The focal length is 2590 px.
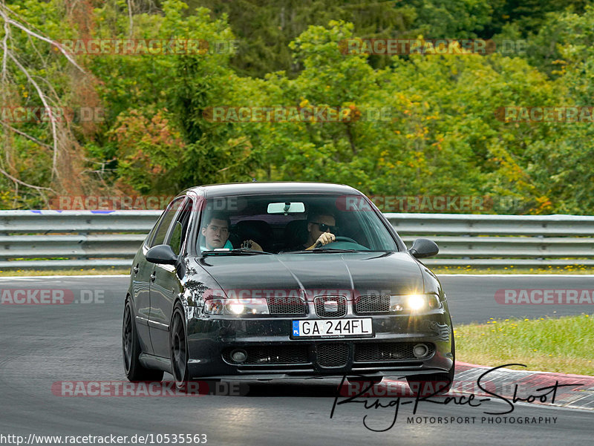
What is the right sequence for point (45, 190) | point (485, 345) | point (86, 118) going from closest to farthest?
point (485, 345), point (45, 190), point (86, 118)

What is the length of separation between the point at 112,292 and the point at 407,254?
55.0ft

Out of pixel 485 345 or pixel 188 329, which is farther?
pixel 485 345

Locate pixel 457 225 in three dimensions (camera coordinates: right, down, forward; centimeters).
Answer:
(278, 5, 4509)

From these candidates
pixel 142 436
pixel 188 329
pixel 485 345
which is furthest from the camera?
pixel 485 345

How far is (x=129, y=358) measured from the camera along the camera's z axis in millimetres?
20828

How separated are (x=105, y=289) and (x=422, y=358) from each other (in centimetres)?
1930

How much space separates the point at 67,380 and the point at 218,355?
10.6 ft

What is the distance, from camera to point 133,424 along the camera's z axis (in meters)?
15.7

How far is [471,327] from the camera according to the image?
27000mm

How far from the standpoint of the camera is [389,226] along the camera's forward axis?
2031 centimetres

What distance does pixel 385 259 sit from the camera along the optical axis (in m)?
18.8

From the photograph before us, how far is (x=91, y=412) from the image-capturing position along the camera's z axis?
16.8 metres

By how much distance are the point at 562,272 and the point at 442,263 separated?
2.11 m

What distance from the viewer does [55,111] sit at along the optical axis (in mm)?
52969

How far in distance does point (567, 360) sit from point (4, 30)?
3645 centimetres

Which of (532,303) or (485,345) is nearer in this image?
(485,345)

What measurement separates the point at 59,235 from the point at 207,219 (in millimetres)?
23072

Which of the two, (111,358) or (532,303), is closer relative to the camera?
(111,358)

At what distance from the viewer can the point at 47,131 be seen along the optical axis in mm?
54937

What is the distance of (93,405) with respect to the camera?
17.4m

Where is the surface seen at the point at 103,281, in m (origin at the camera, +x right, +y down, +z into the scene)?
(-2.92, 0.89, 39.09)

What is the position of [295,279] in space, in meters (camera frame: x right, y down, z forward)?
(-0.01, 0.38, 17.44)
